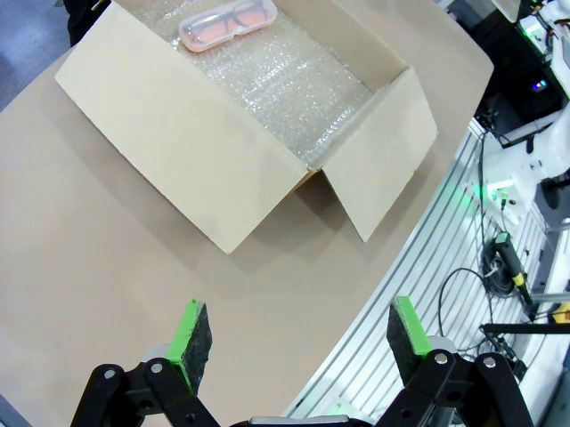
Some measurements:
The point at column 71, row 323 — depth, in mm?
324 mm

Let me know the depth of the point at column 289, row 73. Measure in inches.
18.3 in

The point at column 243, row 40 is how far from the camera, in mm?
452 mm

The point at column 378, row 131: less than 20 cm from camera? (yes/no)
no

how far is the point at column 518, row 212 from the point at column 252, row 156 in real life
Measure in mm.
796 mm

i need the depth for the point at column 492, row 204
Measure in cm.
74.7 cm

